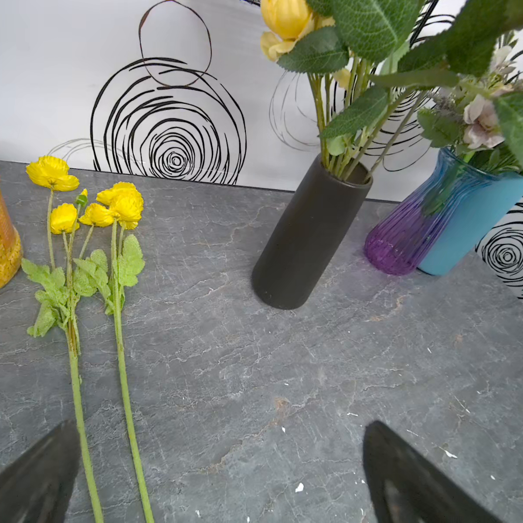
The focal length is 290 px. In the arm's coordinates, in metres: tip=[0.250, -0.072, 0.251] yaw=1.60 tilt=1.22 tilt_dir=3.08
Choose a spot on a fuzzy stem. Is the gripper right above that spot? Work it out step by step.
Fuzzy stem: at (116, 284)
Spot straight below the gripper: (158, 509)
Error right in the picture: about -0.088 m
Error up in the picture: about 0.215 m
Picture right, in the arm's axes = (cos(yaw), sin(yaw)) = (cos(1.60), sin(1.60)) = (-0.029, 1.000)
Picture up, in the arm's axes = (-sin(yaw), cos(yaw)) = (-1.000, -0.029)
Move = error right * picture right + error up * picture up = -0.088 * (-0.029, 1.000) + 0.215 * (-1.000, -0.029) = (-0.212, -0.094) m
Target = tip + move = (0.250, -0.072) + (-0.212, -0.094) = (0.038, -0.166) m
Length of the move = sqrt((-0.212)^2 + (-0.094)^2) = 0.232 m
Lined up (within 0.02 m)? 0.232 >= 0.02, so no
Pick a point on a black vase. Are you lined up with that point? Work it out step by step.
Black vase: at (325, 204)
Spot straight below the gripper: (158, 509)
Error right in the picture: about 0.139 m
Error up in the picture: about 0.246 m
Picture right, in the arm's axes = (cos(yaw), sin(yaw)) = (cos(1.60), sin(1.60)) = (-0.029, 1.000)
Picture up, in the arm's axes = (-sin(yaw), cos(yaw)) = (-1.000, -0.029)
Move = error right * picture right + error up * picture up = 0.139 * (-0.029, 1.000) + 0.246 * (-1.000, -0.029) = (-0.250, 0.132) m
Target = tip + move = (0.250, -0.072) + (-0.250, 0.132) = (0.000, 0.060) m
Length of the move = sqrt((-0.250)^2 + 0.132^2) = 0.283 m
Lined up (within 0.02 m)? 0.283 >= 0.02, so no
